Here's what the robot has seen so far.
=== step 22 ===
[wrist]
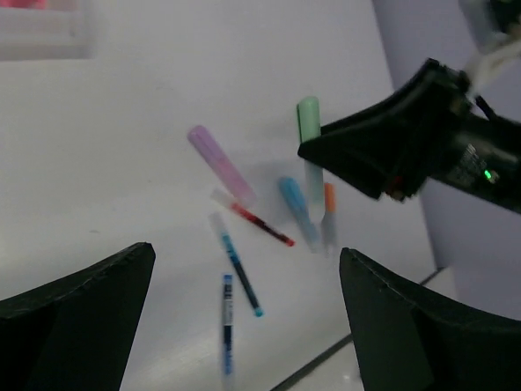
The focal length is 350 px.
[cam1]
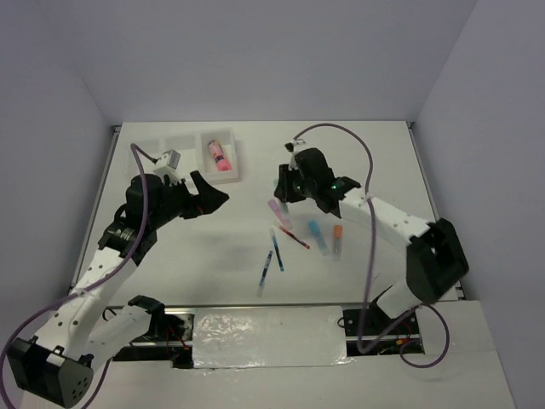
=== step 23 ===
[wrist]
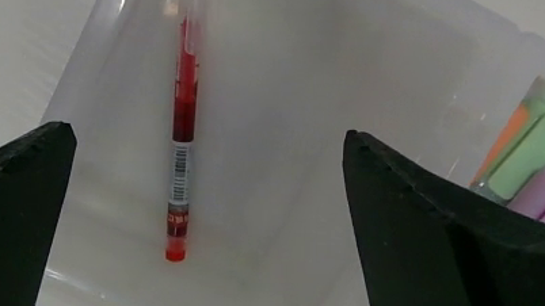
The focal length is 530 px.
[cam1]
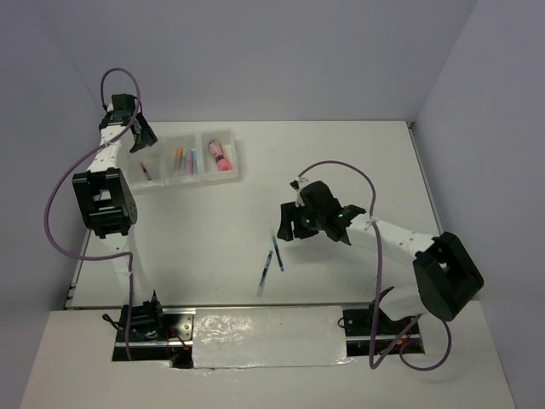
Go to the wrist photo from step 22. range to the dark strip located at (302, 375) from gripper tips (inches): 14.8
